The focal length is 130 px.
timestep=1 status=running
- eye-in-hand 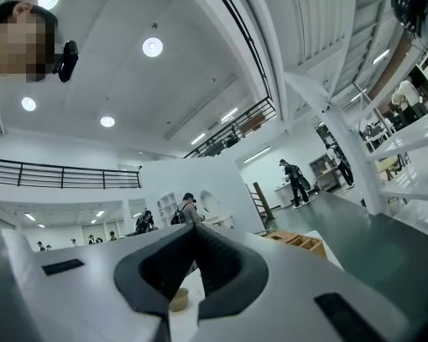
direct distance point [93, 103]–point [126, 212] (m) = 4.7
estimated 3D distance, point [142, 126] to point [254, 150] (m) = 5.8
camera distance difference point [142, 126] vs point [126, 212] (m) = 1.9
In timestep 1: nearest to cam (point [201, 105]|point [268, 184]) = point [268, 184]
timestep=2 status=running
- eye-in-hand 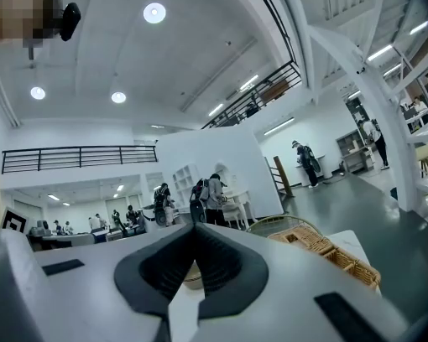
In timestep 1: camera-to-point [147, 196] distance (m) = 4.4
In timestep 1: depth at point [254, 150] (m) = 5.2
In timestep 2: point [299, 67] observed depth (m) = 2.2
